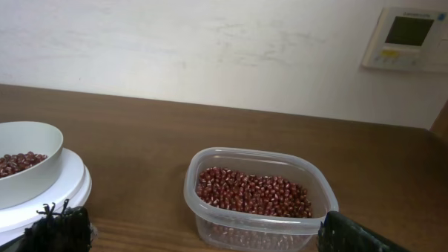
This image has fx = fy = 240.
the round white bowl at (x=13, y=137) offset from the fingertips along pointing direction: 20.0 centimeters
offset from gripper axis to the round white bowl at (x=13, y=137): Left 24.9 centimeters, then down 6.0 centimeters
